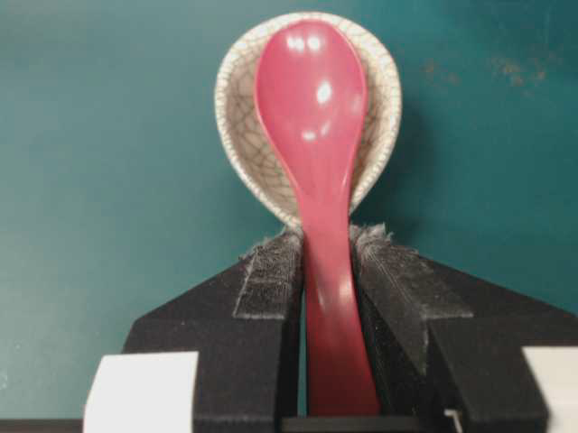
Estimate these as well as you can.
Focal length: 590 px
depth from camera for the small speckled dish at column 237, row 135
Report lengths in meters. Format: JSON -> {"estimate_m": 0.194}
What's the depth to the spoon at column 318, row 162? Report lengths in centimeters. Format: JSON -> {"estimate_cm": 18.4}
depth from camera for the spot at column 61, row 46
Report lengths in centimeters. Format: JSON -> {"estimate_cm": 24.8}
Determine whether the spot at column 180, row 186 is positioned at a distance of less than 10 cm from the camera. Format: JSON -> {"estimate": false}
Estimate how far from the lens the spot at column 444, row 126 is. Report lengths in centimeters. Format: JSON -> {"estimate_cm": 22.2}
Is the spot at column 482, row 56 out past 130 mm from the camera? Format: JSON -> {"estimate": true}
